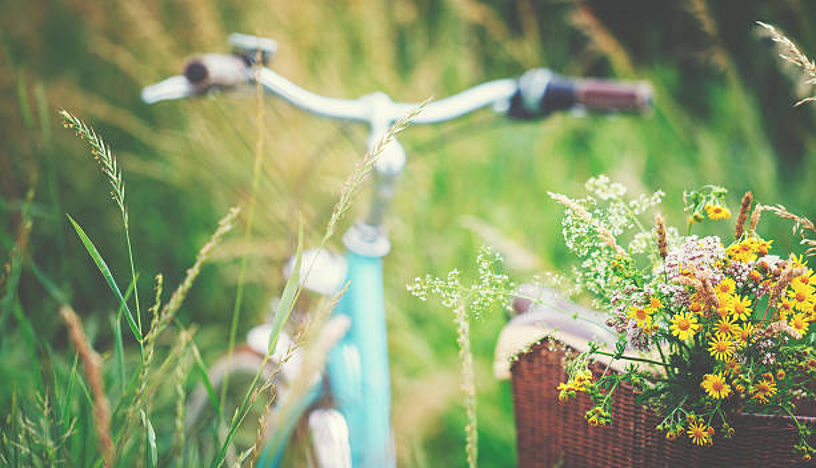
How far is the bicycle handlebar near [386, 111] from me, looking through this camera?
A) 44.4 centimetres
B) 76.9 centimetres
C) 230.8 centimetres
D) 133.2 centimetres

B

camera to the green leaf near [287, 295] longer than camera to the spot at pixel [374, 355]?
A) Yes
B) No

B

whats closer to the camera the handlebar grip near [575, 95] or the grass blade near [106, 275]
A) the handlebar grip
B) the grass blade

B

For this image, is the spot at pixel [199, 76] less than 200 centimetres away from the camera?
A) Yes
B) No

A

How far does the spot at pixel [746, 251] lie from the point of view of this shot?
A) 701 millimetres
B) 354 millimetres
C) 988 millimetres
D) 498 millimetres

D

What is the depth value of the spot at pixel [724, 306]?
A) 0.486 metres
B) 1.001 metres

A

